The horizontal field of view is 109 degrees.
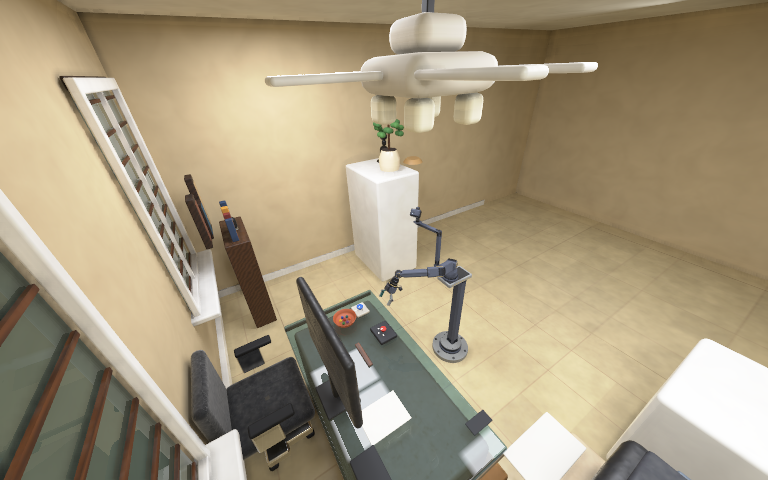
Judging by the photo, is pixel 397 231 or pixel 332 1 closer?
pixel 332 1

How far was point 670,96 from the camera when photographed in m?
3.830

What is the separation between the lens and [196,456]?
4.553 feet

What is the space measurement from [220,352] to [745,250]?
6.574m

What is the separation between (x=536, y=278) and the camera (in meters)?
3.792

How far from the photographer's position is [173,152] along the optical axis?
2809 mm

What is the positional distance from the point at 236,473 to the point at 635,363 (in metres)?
3.414

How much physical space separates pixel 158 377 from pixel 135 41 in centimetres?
274.2

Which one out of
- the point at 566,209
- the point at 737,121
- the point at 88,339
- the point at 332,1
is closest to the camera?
the point at 88,339

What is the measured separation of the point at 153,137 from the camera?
105.54 inches

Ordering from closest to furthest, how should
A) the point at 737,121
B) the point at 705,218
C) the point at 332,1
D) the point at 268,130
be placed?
the point at 332,1 → the point at 268,130 → the point at 737,121 → the point at 705,218

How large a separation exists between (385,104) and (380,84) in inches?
4.88

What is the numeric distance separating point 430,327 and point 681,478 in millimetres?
2146

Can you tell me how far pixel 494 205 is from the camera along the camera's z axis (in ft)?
19.048

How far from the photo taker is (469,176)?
5.291 metres

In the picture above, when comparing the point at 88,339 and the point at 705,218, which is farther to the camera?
the point at 705,218

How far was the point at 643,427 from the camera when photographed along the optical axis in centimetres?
172.3

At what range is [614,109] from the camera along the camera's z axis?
14.390 ft

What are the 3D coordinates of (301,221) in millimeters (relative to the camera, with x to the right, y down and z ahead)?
(-1147, -257, 3869)

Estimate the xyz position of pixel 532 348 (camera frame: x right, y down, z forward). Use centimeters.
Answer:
(152.9, 111.7, 286.5)

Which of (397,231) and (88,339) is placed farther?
(397,231)

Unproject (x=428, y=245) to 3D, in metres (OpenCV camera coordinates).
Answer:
(0.735, 0.091, 4.596)

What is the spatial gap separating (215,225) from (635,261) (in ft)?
18.728
